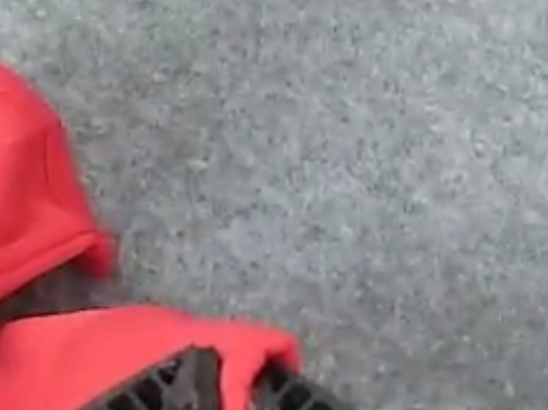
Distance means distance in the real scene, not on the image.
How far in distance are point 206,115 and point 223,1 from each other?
47 mm

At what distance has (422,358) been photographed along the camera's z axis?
1.154 feet

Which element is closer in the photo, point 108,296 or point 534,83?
point 108,296

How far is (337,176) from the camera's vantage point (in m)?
0.362

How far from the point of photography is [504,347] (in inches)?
14.14

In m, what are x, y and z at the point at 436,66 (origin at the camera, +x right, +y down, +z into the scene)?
(0.065, -0.055, 0.381)

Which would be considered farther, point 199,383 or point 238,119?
point 238,119

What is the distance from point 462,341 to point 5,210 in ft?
0.565

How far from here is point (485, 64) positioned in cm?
38.5

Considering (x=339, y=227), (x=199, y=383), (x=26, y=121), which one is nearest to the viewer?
(x=199, y=383)

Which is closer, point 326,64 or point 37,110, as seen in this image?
point 37,110

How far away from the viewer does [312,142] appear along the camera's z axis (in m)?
0.363

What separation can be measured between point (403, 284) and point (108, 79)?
133 mm

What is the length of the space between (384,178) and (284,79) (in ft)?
0.177

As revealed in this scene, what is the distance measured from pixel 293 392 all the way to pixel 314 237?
0.751 ft

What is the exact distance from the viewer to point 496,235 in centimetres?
36.9

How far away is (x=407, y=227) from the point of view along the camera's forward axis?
363mm

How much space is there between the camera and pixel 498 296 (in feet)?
1.192

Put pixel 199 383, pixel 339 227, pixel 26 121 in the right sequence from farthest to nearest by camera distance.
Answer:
pixel 339 227 → pixel 26 121 → pixel 199 383

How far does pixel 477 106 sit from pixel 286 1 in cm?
8.7

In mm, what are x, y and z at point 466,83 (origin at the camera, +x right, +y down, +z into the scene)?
(77, -49, 382)

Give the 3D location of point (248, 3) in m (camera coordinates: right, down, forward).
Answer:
(-0.010, -0.078, 0.372)

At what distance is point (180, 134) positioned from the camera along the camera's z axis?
13.94 inches
